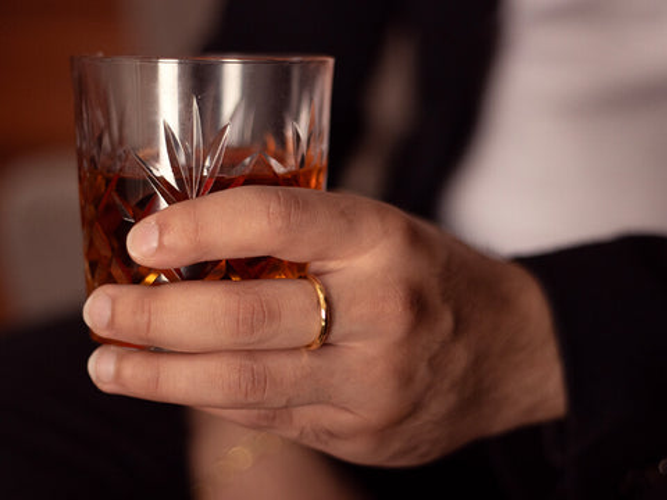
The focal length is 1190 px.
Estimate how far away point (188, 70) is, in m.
0.36
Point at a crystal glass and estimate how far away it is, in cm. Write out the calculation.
Position in the image: (192, 147)
Edges: (81, 195), (331, 84)
Apparent size = √((331 − 81)² + (195 − 84)²) = 274 px
True size ≈ 8.7 cm
Distance from the camera = focal length × true size ÷ apparent size = 1190 × 8.7 ÷ 274 = 37.8 cm
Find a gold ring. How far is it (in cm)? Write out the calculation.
Position in the image: (323, 314)
Edges: (318, 279), (321, 346)
Apparent size = √((321 − 318)² + (346 − 279)²) = 67 px
True size ≈ 2.1 cm
Distance from the camera = focal length × true size ÷ apparent size = 1190 × 2.1 ÷ 67 = 37.3 cm
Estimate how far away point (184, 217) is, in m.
0.36
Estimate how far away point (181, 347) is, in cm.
37.6
